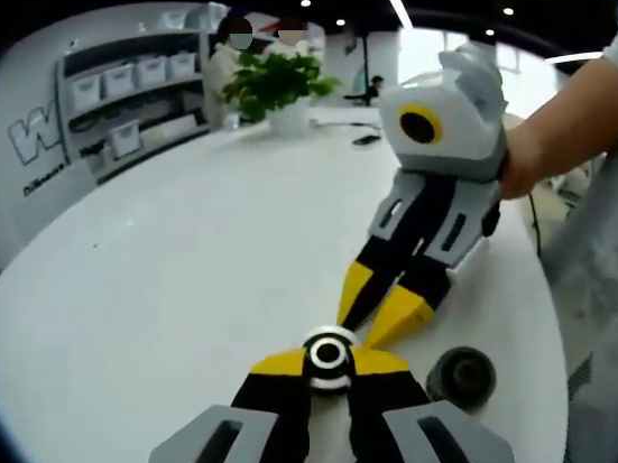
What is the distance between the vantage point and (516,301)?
5.54 inches

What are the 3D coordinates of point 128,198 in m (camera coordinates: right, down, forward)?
(-0.419, -0.079, 0.434)

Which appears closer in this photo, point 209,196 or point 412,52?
point 209,196

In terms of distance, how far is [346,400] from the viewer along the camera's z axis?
0.11 meters

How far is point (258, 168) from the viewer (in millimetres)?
451

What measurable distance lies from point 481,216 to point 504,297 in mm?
101

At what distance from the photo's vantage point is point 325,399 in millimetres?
110

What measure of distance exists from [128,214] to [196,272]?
11.25 inches

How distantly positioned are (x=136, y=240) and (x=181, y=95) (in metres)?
2.68

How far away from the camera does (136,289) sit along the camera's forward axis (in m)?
0.19

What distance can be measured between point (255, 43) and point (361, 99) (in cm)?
187.2

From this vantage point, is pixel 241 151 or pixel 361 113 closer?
pixel 241 151

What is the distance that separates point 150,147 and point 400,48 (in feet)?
15.07

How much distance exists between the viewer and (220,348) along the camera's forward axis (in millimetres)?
143

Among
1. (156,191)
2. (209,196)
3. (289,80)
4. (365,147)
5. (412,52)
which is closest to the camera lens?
(209,196)

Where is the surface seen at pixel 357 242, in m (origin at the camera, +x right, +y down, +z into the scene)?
(0.047, 0.011, 0.229)

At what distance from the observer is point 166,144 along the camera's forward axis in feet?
6.18

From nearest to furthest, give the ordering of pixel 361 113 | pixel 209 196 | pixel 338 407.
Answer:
pixel 338 407 → pixel 209 196 → pixel 361 113

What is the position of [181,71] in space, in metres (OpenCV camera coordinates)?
(-1.181, -1.458, 1.579)

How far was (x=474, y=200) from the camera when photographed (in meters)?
0.12

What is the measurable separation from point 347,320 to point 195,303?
125mm

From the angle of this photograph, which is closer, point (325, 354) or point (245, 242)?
point (325, 354)

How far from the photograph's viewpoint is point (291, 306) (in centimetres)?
17.1
